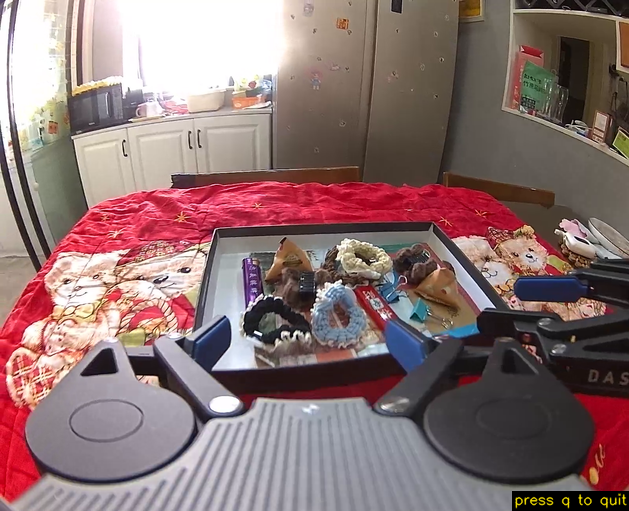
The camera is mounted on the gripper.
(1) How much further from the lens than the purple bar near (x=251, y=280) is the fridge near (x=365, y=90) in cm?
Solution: Something like 89.8 cm.
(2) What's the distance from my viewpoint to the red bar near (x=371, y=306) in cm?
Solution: Close to 29.8 cm.
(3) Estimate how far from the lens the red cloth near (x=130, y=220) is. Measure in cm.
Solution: Close to 44.9 cm.
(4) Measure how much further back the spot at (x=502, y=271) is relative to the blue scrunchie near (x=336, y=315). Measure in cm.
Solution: 9.6 cm farther.
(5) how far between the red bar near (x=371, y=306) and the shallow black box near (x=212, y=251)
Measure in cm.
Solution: roughly 19.3 cm
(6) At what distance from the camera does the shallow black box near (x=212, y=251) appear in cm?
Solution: 33.4 cm.
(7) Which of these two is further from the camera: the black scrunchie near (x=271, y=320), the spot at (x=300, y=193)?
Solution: The spot at (x=300, y=193) is further away.
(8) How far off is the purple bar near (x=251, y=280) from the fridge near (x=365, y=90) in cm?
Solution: Straight line: 123.4 cm.
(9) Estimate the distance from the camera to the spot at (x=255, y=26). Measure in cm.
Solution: The depth is 154.7 cm.
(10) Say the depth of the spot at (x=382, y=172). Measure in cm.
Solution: About 145.1 cm.
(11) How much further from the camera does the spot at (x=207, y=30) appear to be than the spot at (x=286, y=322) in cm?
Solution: 123.9 cm behind.
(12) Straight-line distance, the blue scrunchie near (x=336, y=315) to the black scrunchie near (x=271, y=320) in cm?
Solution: About 6.4 cm.
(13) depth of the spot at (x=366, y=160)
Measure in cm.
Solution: 140.6 cm, roughly.
